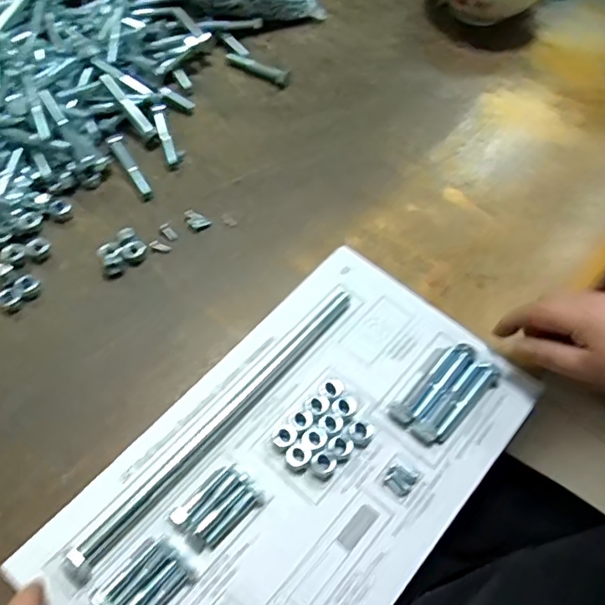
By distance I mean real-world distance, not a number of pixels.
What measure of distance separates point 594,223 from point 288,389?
0.335 meters

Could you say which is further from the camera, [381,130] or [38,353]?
[381,130]

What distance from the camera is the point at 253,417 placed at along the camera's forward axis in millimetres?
376

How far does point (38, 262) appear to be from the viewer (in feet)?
1.417

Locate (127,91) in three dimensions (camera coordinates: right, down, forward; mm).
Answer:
(-168, -201, 525)

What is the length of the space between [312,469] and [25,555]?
18.4 centimetres

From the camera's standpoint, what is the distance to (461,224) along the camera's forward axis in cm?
50.3

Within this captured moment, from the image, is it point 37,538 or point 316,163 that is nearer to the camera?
point 37,538

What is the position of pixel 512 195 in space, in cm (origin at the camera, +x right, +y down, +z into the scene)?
(19.4, -9.8, 52.7)

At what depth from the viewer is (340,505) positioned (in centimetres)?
35.0

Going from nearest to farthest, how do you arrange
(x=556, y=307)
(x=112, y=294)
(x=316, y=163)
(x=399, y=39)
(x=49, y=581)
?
(x=49, y=581) < (x=556, y=307) < (x=112, y=294) < (x=316, y=163) < (x=399, y=39)

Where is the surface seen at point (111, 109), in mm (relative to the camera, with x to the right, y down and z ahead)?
(-178, -179, 509)

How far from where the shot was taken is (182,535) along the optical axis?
0.328 metres

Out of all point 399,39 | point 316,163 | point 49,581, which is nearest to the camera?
point 49,581

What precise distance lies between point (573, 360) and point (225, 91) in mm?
412

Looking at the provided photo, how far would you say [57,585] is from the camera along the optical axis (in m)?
0.302

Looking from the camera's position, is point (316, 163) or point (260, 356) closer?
point (260, 356)

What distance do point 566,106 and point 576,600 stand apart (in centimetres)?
53.9

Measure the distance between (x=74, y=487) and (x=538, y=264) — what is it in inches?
16.18

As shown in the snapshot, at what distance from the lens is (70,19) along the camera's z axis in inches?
22.64

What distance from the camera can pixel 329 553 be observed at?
333 mm

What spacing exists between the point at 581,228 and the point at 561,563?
0.355 meters

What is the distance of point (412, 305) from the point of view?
43.9 cm
